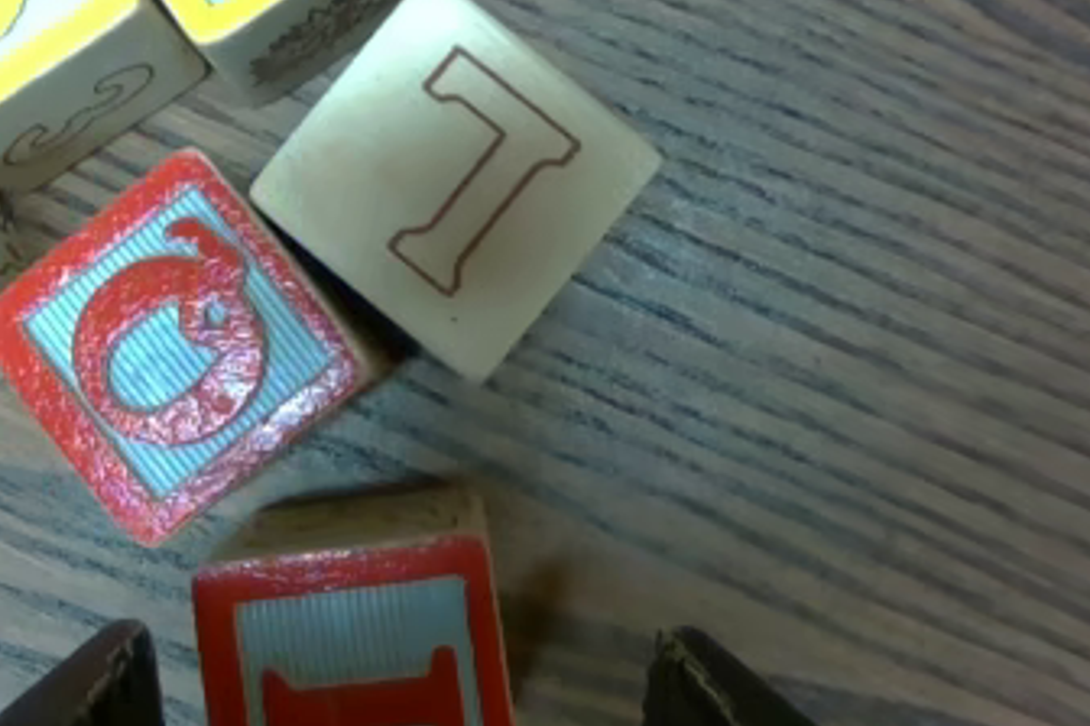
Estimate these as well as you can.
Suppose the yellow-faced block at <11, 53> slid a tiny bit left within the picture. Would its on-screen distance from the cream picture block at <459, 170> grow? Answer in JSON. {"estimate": "yes"}
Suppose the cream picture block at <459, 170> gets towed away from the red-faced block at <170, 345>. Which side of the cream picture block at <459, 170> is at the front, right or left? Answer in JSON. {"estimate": "right"}
